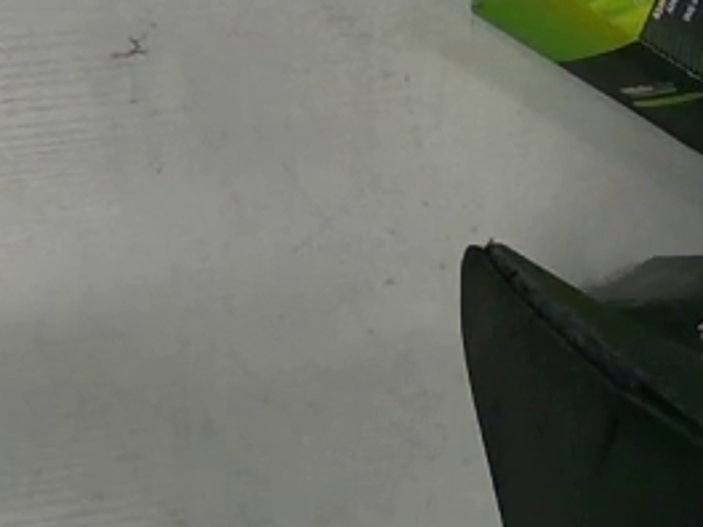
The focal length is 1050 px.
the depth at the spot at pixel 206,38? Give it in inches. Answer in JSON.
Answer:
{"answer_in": 15.1}
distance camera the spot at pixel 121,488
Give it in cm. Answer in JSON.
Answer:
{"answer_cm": 37.5}
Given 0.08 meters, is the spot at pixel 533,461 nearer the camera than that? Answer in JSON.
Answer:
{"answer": false}
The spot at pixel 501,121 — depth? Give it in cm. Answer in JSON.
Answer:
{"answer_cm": 43.0}
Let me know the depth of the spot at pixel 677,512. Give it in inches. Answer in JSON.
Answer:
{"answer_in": 3.5}
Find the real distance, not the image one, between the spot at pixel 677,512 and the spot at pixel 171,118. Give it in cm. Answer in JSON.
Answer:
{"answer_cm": 31.2}
